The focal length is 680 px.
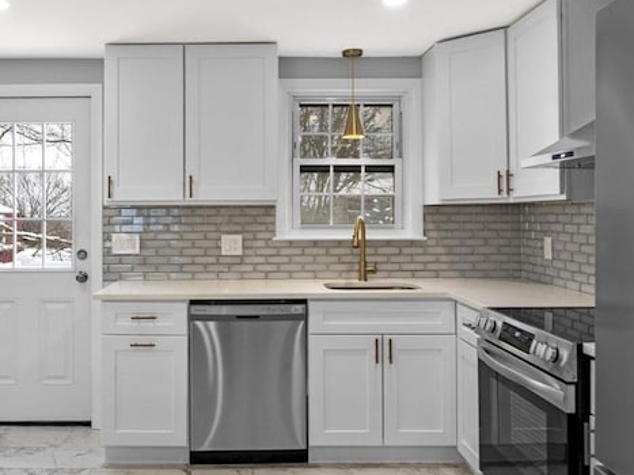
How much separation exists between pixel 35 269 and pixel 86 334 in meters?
0.51

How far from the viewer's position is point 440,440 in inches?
140

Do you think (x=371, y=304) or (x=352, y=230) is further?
(x=352, y=230)

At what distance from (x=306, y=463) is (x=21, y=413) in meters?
1.86

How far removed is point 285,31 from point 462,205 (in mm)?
1494

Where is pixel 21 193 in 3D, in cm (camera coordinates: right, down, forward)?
(-184, -27, 411)

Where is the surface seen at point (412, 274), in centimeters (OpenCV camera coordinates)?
(59, 23, 422)

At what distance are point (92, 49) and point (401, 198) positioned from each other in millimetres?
2060

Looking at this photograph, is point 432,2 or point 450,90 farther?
point 450,90

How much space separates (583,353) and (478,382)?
95 cm

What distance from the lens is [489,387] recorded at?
2767mm

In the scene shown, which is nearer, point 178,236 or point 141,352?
point 141,352

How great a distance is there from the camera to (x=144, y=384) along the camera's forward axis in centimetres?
345

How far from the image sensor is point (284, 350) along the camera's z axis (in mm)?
3488

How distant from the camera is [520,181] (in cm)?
343

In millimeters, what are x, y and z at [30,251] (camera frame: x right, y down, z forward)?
(-1778, 89, 4113)

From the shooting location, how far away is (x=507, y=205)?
4206 millimetres

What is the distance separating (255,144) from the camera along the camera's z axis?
3.81 metres

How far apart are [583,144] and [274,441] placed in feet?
6.89

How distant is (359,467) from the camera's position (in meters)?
3.52

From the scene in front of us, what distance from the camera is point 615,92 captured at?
48.0 inches
